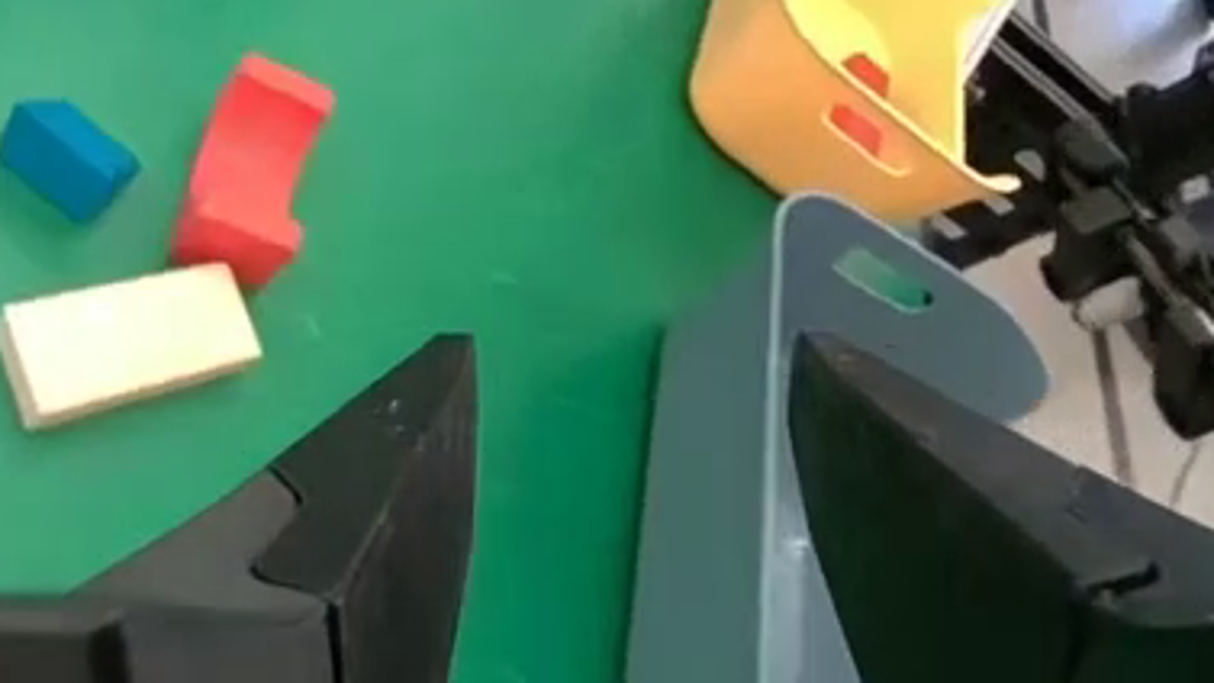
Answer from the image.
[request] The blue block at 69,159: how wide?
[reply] Approx. 3.3 centimetres.
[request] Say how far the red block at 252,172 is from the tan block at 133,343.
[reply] Approx. 6.4 centimetres.
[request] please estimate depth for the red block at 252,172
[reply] Approx. 30.9 centimetres.
